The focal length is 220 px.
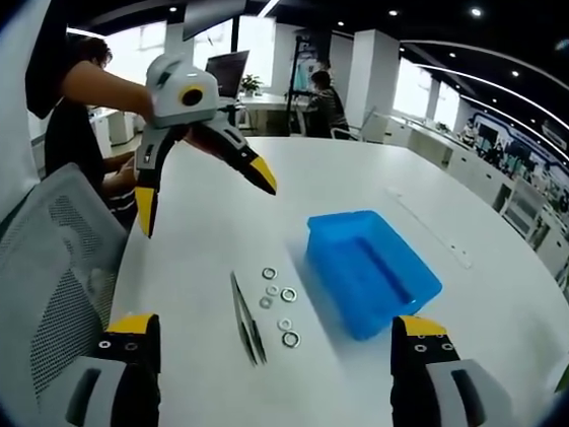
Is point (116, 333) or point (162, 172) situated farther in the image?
point (162, 172)

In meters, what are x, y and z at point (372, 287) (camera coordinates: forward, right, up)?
(0.257, 0.118, -0.097)

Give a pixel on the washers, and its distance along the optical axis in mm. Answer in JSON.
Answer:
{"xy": [288, 295], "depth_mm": 241}

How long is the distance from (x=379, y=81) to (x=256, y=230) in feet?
14.71

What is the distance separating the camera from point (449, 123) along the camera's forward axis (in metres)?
4.17

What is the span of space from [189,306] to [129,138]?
4378mm

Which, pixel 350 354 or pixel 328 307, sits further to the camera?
pixel 328 307

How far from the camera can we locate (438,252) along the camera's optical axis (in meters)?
0.33

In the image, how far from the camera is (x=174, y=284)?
9.06 inches

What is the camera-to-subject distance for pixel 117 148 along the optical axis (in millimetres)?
2866

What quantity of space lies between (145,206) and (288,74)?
15.282 ft

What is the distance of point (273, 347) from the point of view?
0.18 metres

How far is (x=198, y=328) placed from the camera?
0.19m

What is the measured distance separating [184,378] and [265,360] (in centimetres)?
8.3

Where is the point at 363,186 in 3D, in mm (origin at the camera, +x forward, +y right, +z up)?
(519, 202, 71)

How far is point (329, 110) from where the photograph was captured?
6.939 feet

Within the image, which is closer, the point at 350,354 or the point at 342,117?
the point at 350,354

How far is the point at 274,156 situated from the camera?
619 mm
